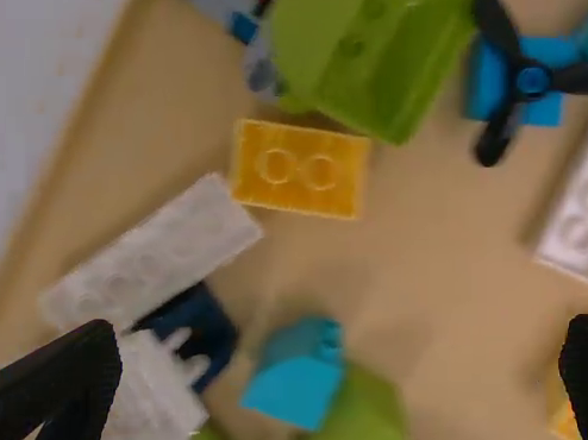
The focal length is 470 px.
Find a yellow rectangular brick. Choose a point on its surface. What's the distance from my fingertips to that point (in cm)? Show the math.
Where the fingertips would meet: at (342, 344), depth ~ 9.5 cm
Yellow rectangular brick: at (300, 169), depth ~ 17.7 cm
Forward = object depth - fingertip depth = 17.7 - 9.5 = 8.2 cm
Right of the fingertips ~ -1.5 cm
Down from the fingertips ~ -3.7 cm
Total distance = sqrt(forward**2 + right**2 + down**2) = sqrt(8.2**2 + (-1.5)**2 + (-3.7)**2) = 9.1 cm
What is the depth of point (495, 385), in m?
0.21
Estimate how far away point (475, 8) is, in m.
0.16
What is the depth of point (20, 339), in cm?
21.5
